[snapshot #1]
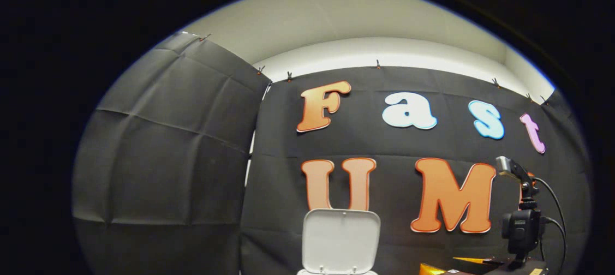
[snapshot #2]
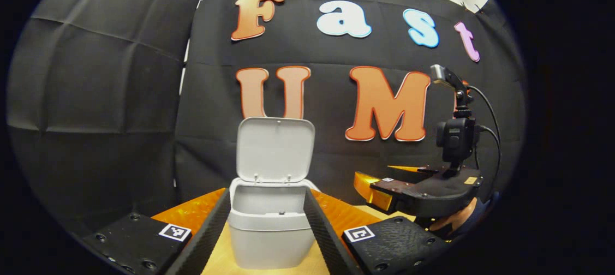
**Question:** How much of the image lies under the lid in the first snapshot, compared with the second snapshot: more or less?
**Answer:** Less.

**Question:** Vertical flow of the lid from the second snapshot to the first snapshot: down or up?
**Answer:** Down.

